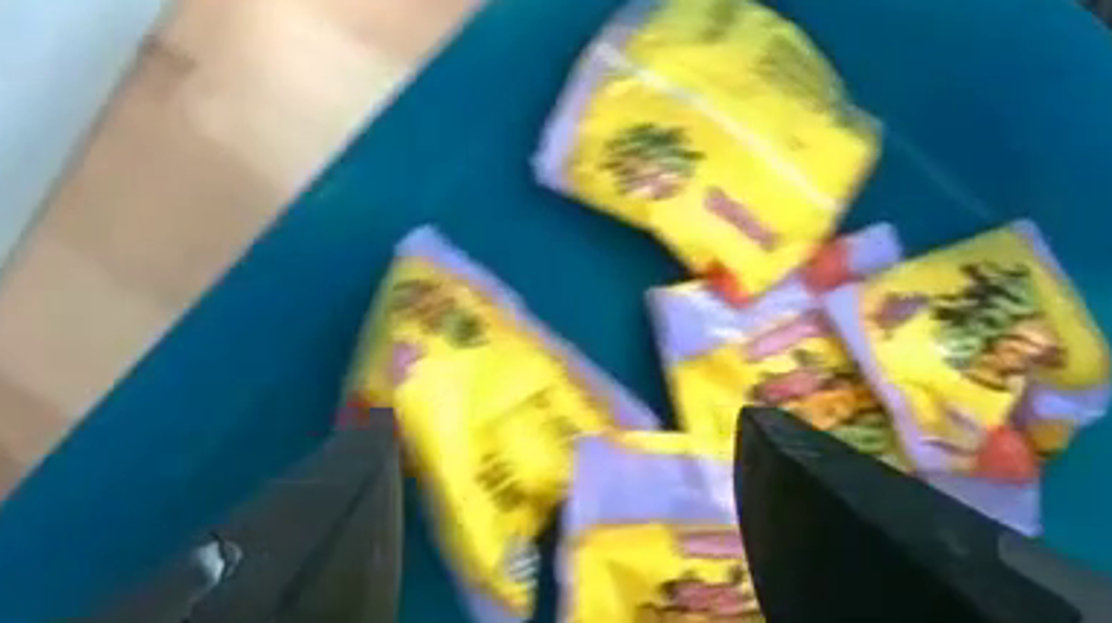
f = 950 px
What's the yellow candy packet at (714, 141)'s width, in m? No need to be exact. Just the number.
0.08
In this picture, how far from the camera is the yellow candy packet at (714, 141), in m? No need to be exact. Just the number.
0.25
